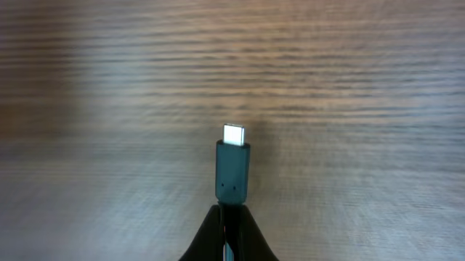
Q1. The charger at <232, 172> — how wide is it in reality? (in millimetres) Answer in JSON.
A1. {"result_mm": 13}

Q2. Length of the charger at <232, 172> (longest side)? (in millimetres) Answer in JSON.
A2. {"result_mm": 32}

